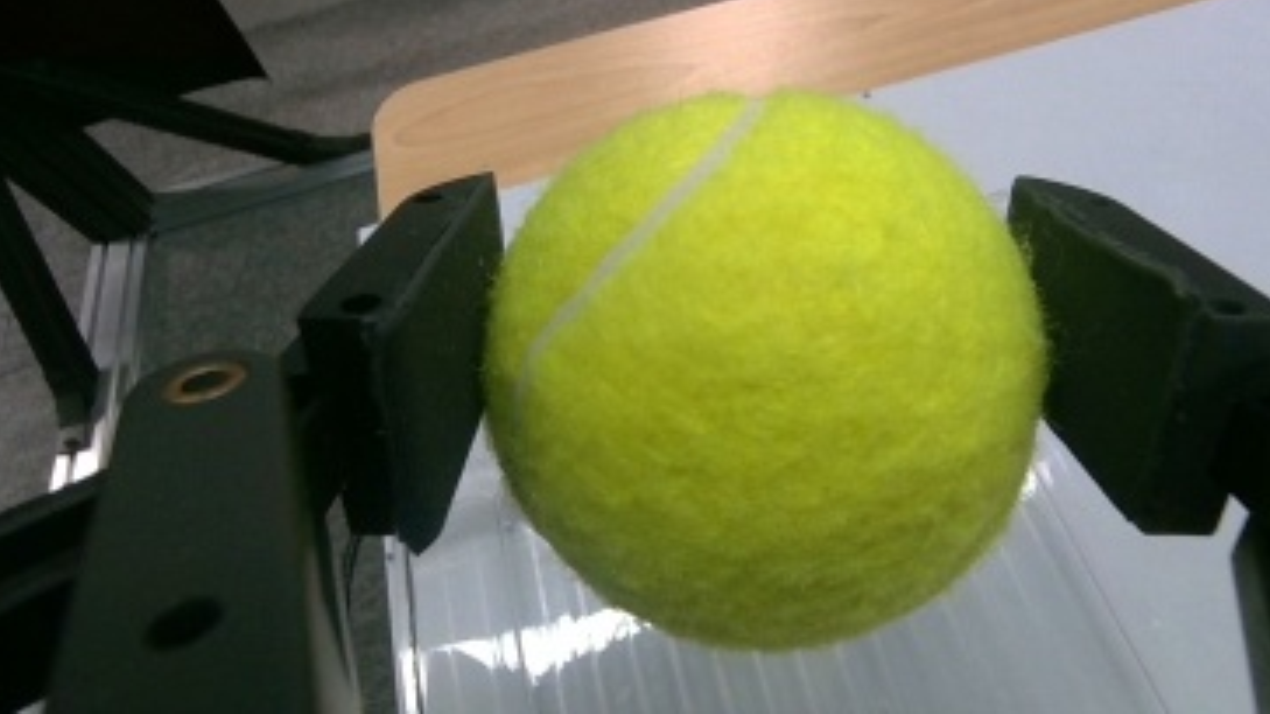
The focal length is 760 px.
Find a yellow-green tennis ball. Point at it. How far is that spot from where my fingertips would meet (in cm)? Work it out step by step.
Where the fingertips would meet: at (736, 260), depth: about 10.8 cm
Yellow-green tennis ball: at (760, 365), depth: about 7.7 cm
Ahead = object depth - fingertip depth = 7.7 - 10.8 = -3.1 cm
Right of the fingertips: about 0.1 cm
Down from the fingertips: about 1.2 cm
Straight-line distance = sqrt(ahead^2 + right^2 + down^2) = sqrt((-3.1)^2 + 0.1^2 + 1.2^2) = 3.3 cm
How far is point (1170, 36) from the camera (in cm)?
30.6
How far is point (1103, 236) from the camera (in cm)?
9.1
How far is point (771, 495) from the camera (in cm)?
7.9
